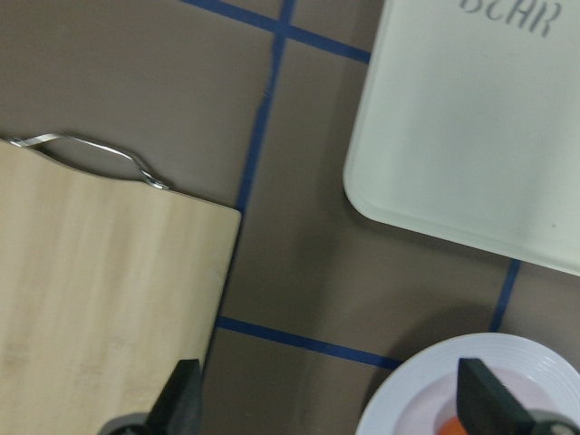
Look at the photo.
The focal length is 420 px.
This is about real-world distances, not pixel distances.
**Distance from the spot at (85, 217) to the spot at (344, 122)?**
24.6 cm

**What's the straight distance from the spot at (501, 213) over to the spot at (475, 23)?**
17.2 cm

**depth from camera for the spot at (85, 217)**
37.0 cm

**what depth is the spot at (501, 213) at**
38.6 cm

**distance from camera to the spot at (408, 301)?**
39.4 cm

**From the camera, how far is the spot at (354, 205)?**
37.7 cm

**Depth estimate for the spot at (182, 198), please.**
37.4 cm

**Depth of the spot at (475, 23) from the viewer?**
37.1 cm

